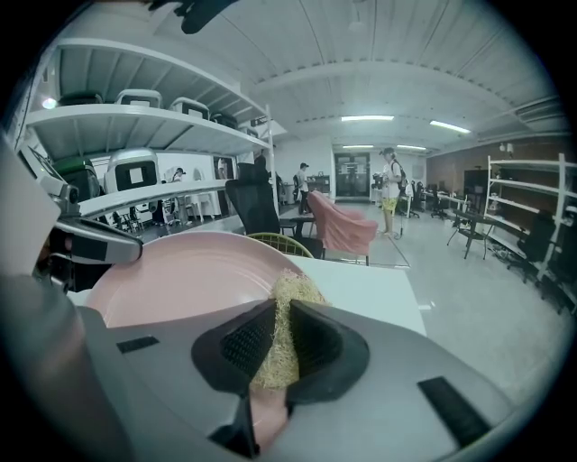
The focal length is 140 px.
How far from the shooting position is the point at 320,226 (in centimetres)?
137.5

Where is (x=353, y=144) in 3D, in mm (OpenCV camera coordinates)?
(2632, -3380, 4387)

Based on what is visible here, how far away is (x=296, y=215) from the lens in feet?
13.17

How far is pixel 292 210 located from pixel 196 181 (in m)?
3.86

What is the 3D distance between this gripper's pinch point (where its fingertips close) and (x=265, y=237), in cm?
50.3

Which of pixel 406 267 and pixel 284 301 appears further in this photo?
pixel 406 267

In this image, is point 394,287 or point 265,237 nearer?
point 394,287

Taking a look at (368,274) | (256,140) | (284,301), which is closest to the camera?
(284,301)

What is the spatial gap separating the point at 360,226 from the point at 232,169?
194.8cm

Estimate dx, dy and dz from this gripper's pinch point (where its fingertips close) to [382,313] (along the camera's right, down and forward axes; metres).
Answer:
(0.148, 0.064, 0.049)

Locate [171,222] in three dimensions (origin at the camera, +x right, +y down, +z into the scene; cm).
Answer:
(-367.2, -33.6, 366.2)

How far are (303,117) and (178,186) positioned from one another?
156.32 inches

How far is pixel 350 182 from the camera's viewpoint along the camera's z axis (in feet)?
16.35

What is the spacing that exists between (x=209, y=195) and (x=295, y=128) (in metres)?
3.35

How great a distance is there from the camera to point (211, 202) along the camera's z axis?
140.87 inches

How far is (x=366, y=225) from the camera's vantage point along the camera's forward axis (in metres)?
1.16

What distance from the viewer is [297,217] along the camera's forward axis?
1.29m

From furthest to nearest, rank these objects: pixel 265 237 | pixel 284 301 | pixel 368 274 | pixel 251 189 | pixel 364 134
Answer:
pixel 364 134 → pixel 251 189 → pixel 265 237 → pixel 368 274 → pixel 284 301

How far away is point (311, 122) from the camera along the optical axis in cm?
335.5

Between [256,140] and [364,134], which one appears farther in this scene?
[364,134]

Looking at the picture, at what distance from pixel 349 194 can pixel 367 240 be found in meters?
4.66

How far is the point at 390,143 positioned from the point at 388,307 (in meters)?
6.24

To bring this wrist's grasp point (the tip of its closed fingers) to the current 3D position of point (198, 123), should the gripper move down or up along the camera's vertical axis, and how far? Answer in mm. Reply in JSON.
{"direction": "up", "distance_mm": 761}

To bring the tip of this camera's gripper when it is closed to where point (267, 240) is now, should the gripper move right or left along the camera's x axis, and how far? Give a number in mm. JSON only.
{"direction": "left", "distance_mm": 74}

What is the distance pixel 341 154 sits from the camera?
15.403 ft

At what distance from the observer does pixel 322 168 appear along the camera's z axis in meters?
4.72

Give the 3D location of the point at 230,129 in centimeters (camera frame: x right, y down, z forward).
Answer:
(-44.0, -82.8, 89.6)
